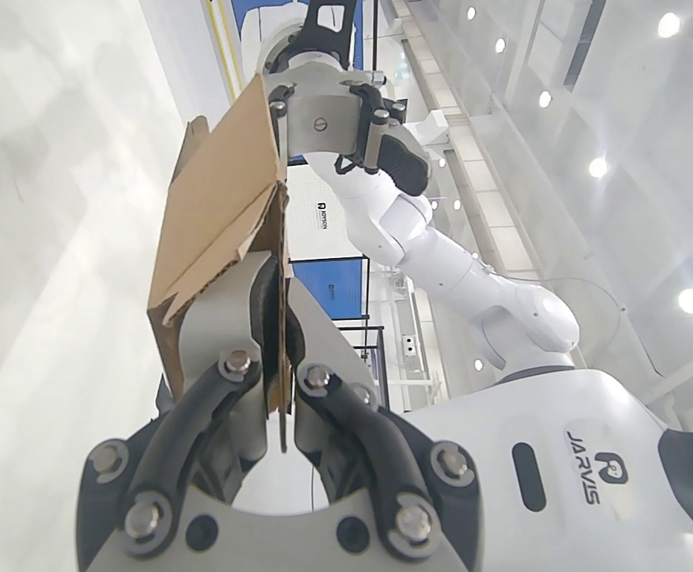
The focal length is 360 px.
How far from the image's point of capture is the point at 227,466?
3.25 inches

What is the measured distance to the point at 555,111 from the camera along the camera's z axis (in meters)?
4.827

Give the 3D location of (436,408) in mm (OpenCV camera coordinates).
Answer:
(126, 175, 536)

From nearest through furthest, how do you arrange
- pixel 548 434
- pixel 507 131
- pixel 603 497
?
pixel 603 497
pixel 548 434
pixel 507 131

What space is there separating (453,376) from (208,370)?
5.742m

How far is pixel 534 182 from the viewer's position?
17.198 ft

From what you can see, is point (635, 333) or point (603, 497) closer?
point (603, 497)

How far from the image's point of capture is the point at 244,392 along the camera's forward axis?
8.2cm

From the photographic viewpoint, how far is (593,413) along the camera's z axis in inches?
17.27

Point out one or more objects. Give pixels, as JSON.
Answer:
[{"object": "cardboard", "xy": [221, 211]}]

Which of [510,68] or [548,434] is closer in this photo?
[548,434]

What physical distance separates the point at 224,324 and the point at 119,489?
4.4 centimetres

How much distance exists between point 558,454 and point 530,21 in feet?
19.933

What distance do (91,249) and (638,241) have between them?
15.975ft

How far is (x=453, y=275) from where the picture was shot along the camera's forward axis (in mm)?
586

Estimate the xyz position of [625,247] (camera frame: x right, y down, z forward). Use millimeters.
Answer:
(2917, -407, 4135)

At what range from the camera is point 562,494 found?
38.9cm

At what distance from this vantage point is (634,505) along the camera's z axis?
0.377m
